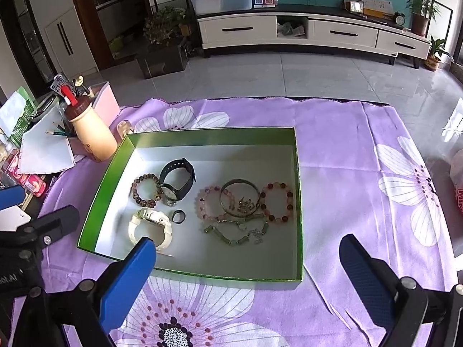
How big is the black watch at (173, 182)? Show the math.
Real size: about 5.5 cm
Edge pixels: (160, 185), (195, 178)
Size in the image = sqrt((195 - 160)^2 + (185 - 178)^2) = 36 px
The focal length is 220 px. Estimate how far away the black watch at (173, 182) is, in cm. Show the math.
Distance = focal length * real size / size in the image = 220 * 5.5 / 36 = 33.6 cm
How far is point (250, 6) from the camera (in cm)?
130.7
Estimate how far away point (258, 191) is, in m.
0.324
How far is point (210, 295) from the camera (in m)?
0.242
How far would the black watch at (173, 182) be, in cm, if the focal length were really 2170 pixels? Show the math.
Distance = focal length * real size / size in the image = 2170 * 5.5 / 36 = 331.5 cm
